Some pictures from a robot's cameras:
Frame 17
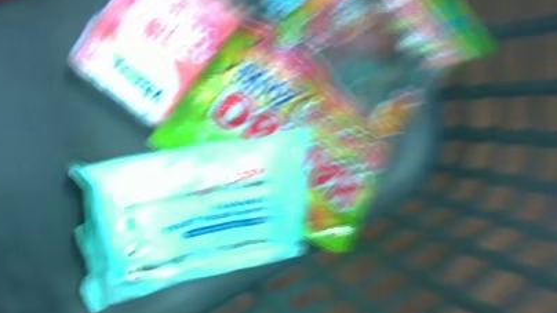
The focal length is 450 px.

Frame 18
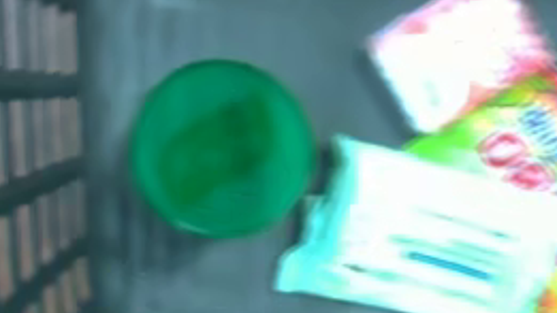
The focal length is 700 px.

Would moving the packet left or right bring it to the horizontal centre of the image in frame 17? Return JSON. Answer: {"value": "right"}
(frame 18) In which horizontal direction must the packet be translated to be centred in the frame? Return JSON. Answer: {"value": "left"}
